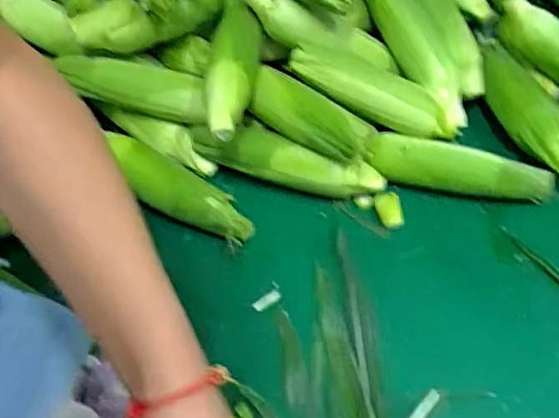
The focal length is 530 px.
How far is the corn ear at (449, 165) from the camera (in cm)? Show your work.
Edge pixels: (366, 153), (555, 186)
Real size ~ 21.7 cm
Size in the image = sqrt((555 - 366)**2 + (186 - 153)**2) = 192 px
Depth = focal length * real size / size in the image = 530 * 21.7 / 192 = 59.9 cm
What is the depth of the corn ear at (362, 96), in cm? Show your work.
Edge pixels: (290, 53), (457, 132)
Real size ~ 21.1 cm
Size in the image = sqrt((457 - 290)**2 + (132 - 53)**2) = 185 px
Depth = focal length * real size / size in the image = 530 * 21.1 / 185 = 60.4 cm
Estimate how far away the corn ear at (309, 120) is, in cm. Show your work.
Edge pixels: (254, 86), (364, 151)
Real size ~ 14.3 cm
Size in the image = sqrt((364 - 254)**2 + (151 - 86)**2) = 128 px
Depth = focal length * real size / size in the image = 530 * 14.3 / 128 = 59.2 cm
